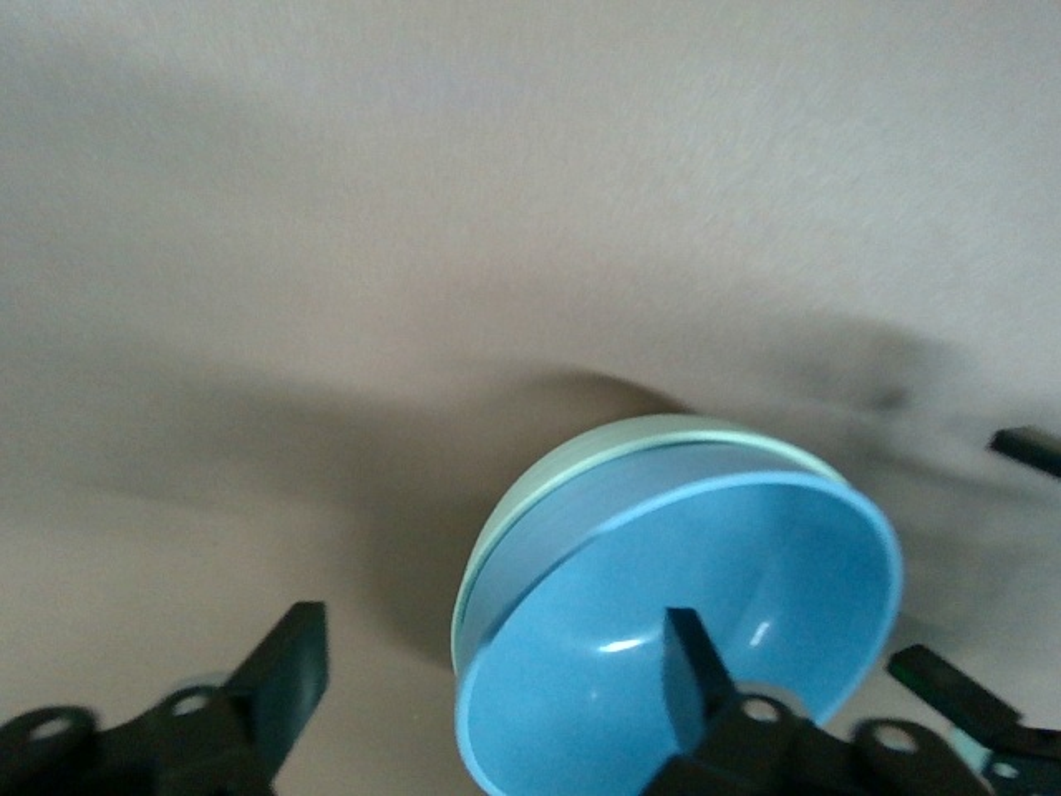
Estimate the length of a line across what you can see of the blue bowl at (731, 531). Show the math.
Real span: about 11.6 cm
Edge pixels: (458, 690), (888, 524)
Span in pixels = sqrt((888 - 458)^2 + (690 - 524)^2) = 461 px
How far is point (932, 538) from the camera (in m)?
0.262
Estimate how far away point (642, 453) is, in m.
0.172
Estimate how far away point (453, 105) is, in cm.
18.5
